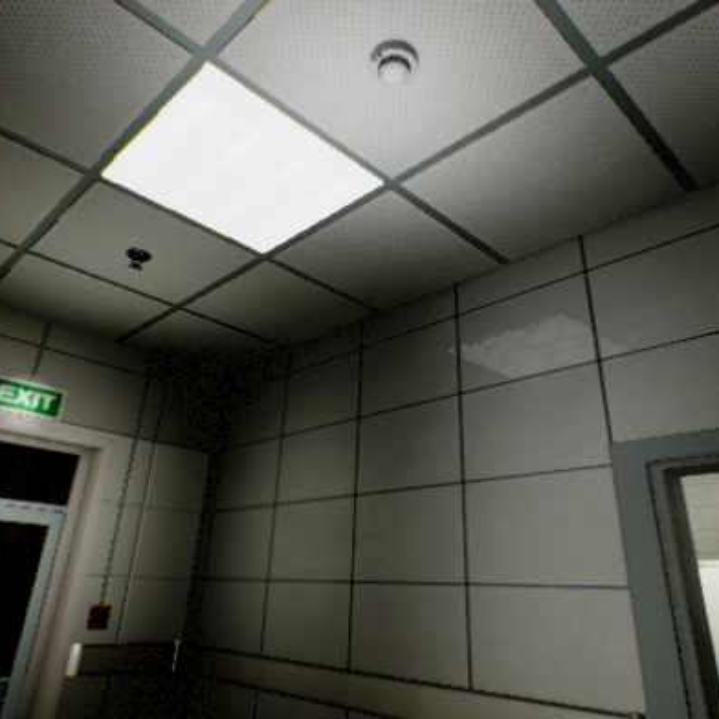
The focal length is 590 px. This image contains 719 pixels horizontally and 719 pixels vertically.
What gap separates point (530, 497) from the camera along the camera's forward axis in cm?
287

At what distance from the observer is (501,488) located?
2997 mm

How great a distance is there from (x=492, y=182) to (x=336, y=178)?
0.72 m

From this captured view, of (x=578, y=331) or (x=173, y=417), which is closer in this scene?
(x=578, y=331)

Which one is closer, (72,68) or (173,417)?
(72,68)

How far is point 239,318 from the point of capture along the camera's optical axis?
13.7 feet

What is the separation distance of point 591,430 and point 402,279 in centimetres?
141

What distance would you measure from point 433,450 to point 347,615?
1.07 m

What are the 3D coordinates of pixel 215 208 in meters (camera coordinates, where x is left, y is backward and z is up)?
(0.73, -2.94, 0.78)

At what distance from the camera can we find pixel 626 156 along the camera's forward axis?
2.46 metres

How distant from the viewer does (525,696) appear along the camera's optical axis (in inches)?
104

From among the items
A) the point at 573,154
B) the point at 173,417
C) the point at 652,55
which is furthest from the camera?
the point at 173,417

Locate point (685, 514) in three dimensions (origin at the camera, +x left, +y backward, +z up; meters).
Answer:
(-1.36, -2.51, -0.64)

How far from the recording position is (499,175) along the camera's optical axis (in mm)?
2604

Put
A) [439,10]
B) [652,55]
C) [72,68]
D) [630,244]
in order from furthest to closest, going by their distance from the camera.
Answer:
[630,244] → [72,68] → [652,55] → [439,10]

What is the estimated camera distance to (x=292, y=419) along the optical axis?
4412 mm

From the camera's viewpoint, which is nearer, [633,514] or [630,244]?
[633,514]

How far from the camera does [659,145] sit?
2.40 meters

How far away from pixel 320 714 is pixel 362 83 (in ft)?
10.8

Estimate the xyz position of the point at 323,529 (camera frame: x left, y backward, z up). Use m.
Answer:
(0.22, -3.84, -1.06)

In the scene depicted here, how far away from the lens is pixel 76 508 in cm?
439

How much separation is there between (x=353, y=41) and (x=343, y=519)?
9.01ft

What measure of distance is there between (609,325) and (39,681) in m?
4.14
